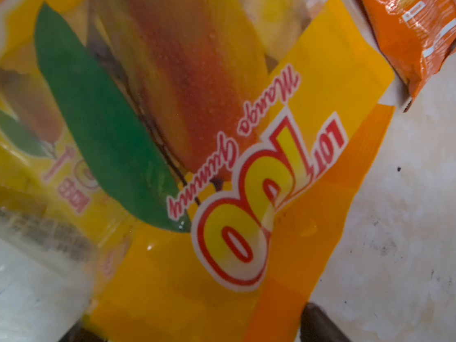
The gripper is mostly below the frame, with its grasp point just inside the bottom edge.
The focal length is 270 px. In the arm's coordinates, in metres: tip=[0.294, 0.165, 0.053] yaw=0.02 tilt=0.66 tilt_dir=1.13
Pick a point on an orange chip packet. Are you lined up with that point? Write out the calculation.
Orange chip packet: at (422, 6)
Spot straight below the gripper: (168, 284)
Error right in the picture ~ 0.157 m
Error up in the picture ~ 0.152 m
Picture right, in the arm's axes = (cos(yaw), sin(yaw)) = (cos(0.02), sin(0.02)) = (1.000, 0.020)
Picture up, in the arm's axes = (-sin(yaw), cos(yaw)) = (-0.020, 1.000)
Move = error right * picture right + error up * picture up = 0.157 * (1.000, 0.020) + 0.152 * (-0.020, 1.000) = (0.154, 0.155) m
Target = tip + move = (0.294, 0.165) + (0.154, 0.155) = (0.448, 0.320) m
Length of the move = sqrt(0.154**2 + 0.155**2) = 0.218 m
Lined up (within 0.02 m)? 0.218 >= 0.02, so no
